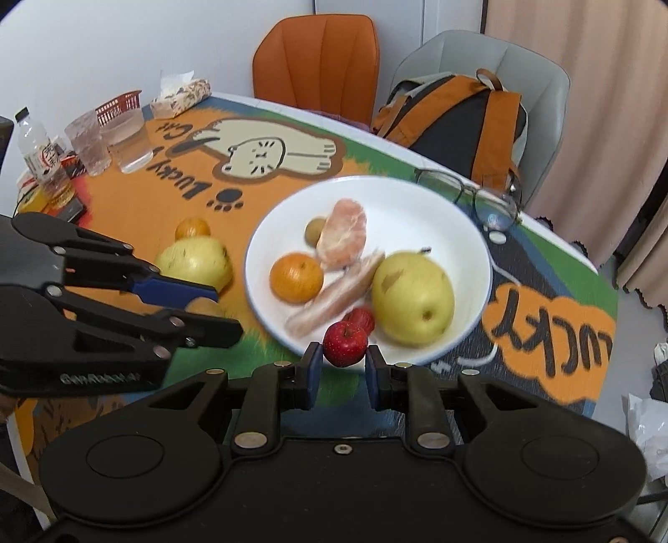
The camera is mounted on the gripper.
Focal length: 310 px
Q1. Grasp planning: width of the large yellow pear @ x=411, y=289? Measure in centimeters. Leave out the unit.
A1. 6

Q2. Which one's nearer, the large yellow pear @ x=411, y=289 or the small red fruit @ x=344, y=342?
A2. small red fruit

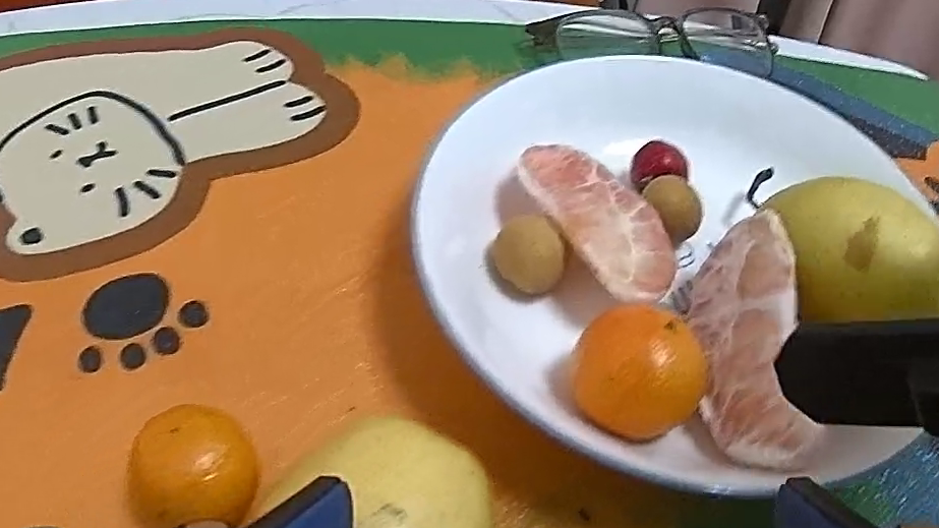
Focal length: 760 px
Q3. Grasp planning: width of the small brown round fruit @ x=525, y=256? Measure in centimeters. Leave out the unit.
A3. 3

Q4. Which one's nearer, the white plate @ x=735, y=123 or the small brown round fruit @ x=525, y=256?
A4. small brown round fruit

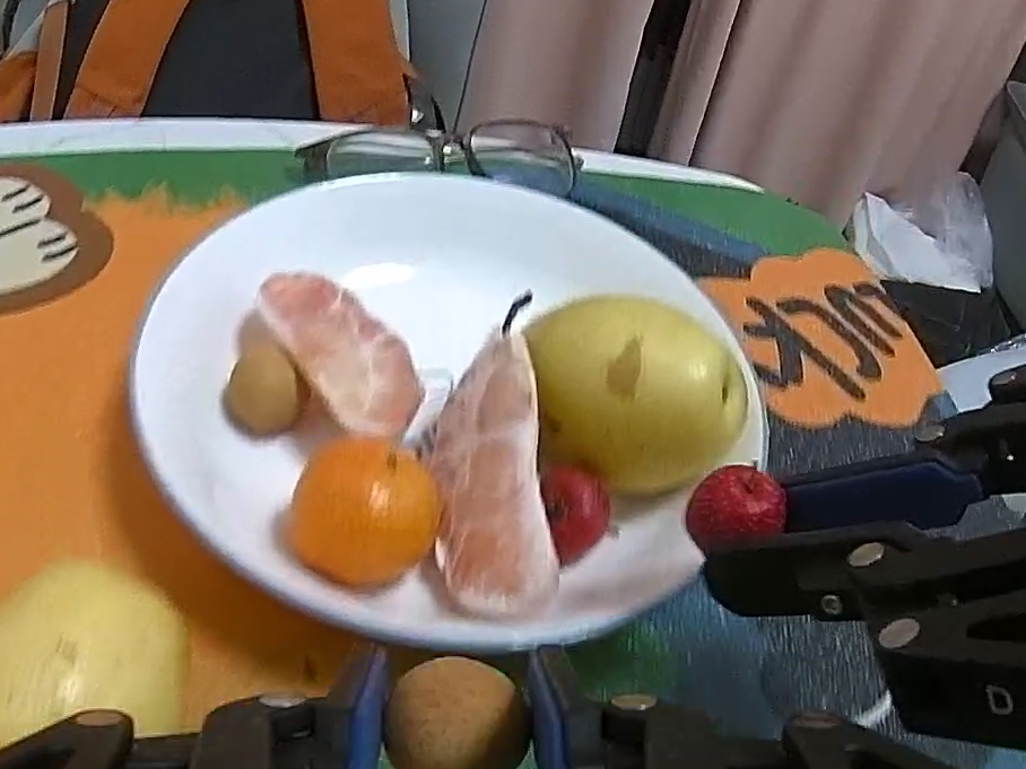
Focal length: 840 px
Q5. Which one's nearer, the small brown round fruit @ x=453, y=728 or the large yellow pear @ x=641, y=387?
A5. small brown round fruit

